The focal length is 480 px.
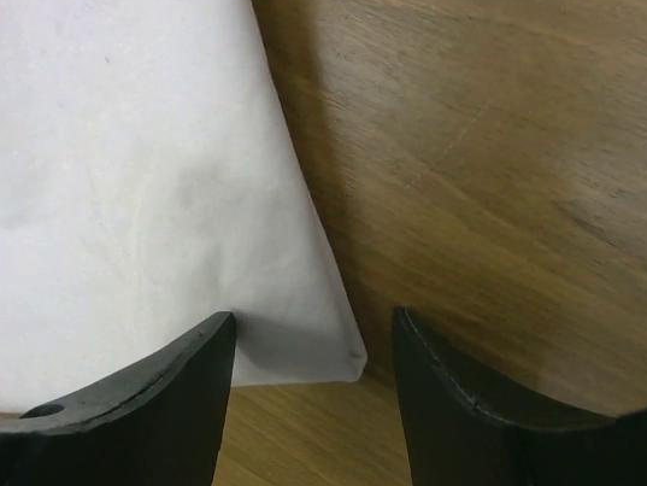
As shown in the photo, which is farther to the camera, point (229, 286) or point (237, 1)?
point (229, 286)

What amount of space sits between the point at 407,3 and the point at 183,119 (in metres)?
0.07

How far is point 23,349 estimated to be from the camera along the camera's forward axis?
19.0 centimetres

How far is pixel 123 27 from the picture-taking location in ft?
0.47

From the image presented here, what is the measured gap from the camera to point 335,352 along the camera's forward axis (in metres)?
0.15

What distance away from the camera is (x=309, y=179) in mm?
151

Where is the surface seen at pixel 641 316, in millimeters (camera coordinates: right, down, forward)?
(85, 20, 124)

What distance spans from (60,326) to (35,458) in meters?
0.15

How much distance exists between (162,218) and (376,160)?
0.234 ft

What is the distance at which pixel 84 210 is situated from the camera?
0.551 feet

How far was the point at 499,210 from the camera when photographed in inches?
5.20

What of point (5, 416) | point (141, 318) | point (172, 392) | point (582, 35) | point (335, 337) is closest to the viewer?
point (172, 392)

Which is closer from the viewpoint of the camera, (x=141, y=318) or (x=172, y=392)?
(x=172, y=392)

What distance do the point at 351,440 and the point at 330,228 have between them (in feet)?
0.25

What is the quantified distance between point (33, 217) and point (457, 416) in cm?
16.9

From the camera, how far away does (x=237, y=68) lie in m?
0.13

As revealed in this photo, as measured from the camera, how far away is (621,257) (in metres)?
0.12

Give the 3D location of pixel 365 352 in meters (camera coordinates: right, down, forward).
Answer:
(0.014, 0.036, 0.156)

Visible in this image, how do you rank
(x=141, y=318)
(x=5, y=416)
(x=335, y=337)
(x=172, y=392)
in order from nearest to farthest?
(x=172, y=392) < (x=335, y=337) < (x=141, y=318) < (x=5, y=416)

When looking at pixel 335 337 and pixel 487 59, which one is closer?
pixel 487 59

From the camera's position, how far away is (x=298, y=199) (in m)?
0.14

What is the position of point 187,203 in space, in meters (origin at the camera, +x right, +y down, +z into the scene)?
(-0.043, -0.012, 0.150)

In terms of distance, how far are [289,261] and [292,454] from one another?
0.266 feet
